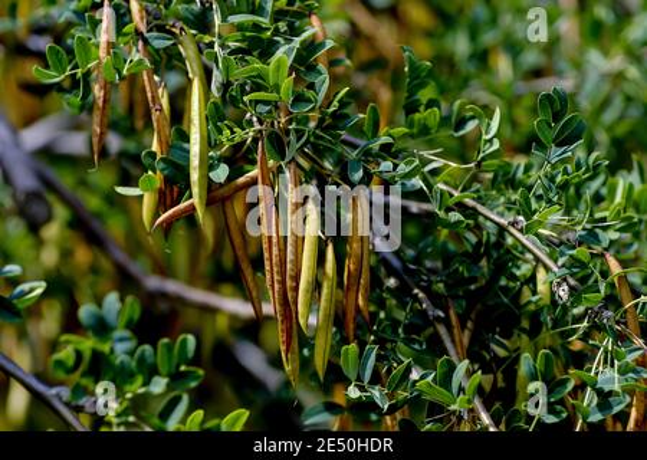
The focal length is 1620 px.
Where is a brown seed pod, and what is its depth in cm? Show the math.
Pixel: (292, 237)
Edges: (292, 161), (294, 309)
Span in the image = √((294 - 292)² + (309 - 161)²) = 148 px
Real span ≈ 2.9 cm
Distance = focal length × real span / span in the image = 1620 × 2.9 / 148 = 31.7 cm
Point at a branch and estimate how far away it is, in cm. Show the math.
Pixel: (439, 329)
Edges: (377, 239), (498, 430)
Span in the image = √((498 - 377)² + (430 - 239)²) = 226 px
Real span ≈ 4.9 cm
Distance = focal length × real span / span in the image = 1620 × 4.9 / 226 = 35.1 cm
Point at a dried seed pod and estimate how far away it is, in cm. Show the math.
Pixel: (275, 268)
Edges: (260, 141), (292, 383)
Span in the image = √((292 - 260)² + (383 - 141)²) = 244 px
Real span ≈ 4.7 cm
Distance = focal length × real span / span in the image = 1620 × 4.7 / 244 = 31.2 cm
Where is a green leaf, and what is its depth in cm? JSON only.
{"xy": [321, 413], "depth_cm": 36.7}
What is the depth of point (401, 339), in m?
0.34
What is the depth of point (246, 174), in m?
0.33
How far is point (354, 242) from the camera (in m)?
0.33
